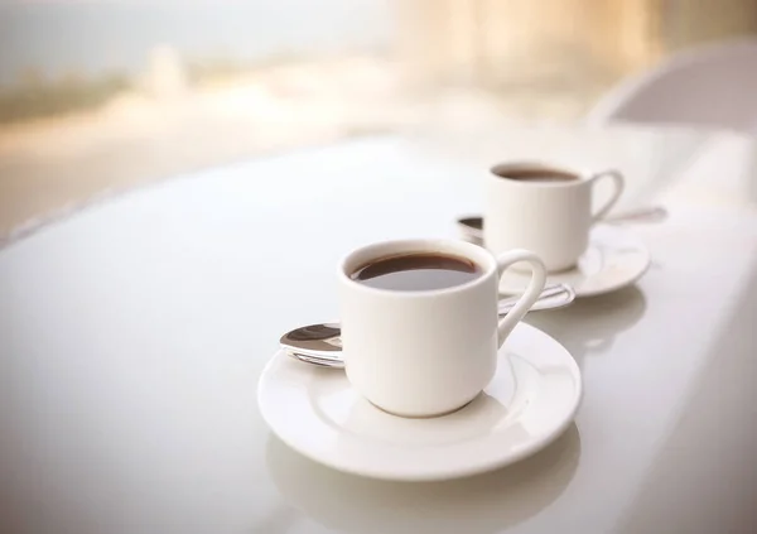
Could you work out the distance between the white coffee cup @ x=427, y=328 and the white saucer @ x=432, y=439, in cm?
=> Just about 4.0 cm.
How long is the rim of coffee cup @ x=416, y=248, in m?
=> 0.063 m.
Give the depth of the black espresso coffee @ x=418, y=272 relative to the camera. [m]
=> I'd estimate 0.488 m.
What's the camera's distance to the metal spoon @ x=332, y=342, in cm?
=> About 50.7 cm.
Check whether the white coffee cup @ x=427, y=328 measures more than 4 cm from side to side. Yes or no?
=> yes
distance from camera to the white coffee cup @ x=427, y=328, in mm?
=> Close to 449 mm.
